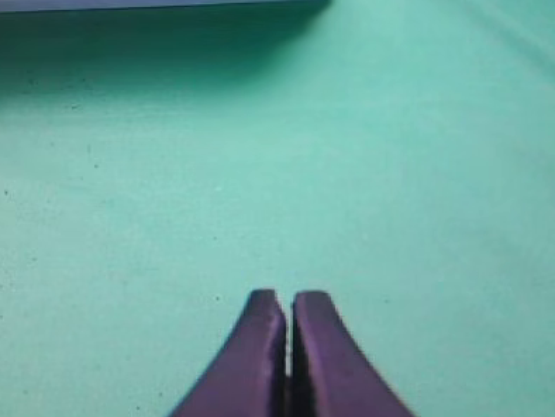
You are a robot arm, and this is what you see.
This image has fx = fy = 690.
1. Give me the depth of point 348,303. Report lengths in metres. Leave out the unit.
0.280
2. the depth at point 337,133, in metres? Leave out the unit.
0.359
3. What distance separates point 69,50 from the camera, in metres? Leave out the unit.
0.443
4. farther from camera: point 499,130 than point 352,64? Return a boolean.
false
